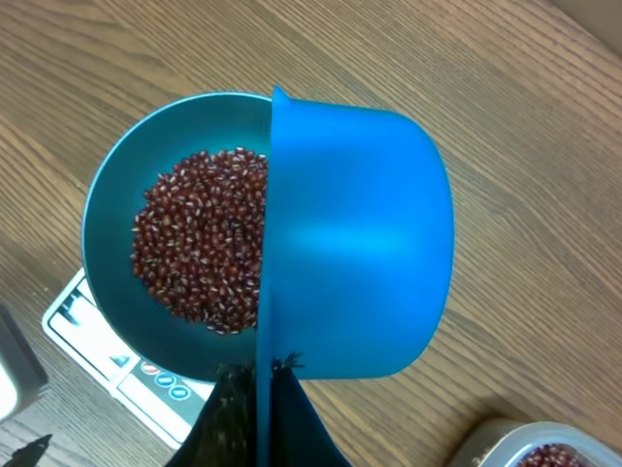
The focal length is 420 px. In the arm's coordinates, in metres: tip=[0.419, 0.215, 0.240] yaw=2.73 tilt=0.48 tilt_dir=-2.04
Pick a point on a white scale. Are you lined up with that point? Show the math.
White scale: at (163, 397)
Where the gripper would land: (261, 297)
Gap right in the picture ≈ -0.073 m
Gap up in the picture ≈ -0.080 m
Picture right, in the arm's axes = (cos(yaw), sin(yaw)) = (cos(2.73), sin(2.73)) = (-0.916, 0.400)
Picture up, in the arm's axes = (-sin(yaw), cos(yaw)) = (-0.400, -0.916)
Move = gap right * picture right + gap up * picture up = -0.073 * (-0.916, 0.400) + (-0.080) * (-0.400, -0.916) = (0.099, 0.044) m
Target = tip + move = (0.419, 0.215) + (0.099, 0.044) = (0.518, 0.259) m
Length of the move = sqrt(0.099^2 + 0.044^2) = 0.108 m
Lined up (within 0.02 m)? 0.108 >= 0.02, so no
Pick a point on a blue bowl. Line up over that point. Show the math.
Blue bowl: at (218, 121)
Where the gripper would land: (261, 297)
Gap right in the picture ≈ -0.028 m
Gap up in the picture ≈ 0.114 m
Picture right, in the arm's axes = (cos(yaw), sin(yaw)) = (cos(2.73), sin(2.73)) = (-0.916, 0.400)
Picture up, in the arm's axes = (-sin(yaw), cos(yaw)) = (-0.400, -0.916)
Move = gap right * picture right + gap up * picture up = -0.028 * (-0.916, 0.400) + 0.114 * (-0.400, -0.916) = (-0.020, -0.116) m
Target = tip + move = (0.419, 0.215) + (-0.020, -0.116) = (0.399, 0.099) m
Length of the move = sqrt((-0.020)^2 + (-0.116)^2) = 0.118 m
Already lined up (within 0.02 m)? 0.118 >= 0.02, so no
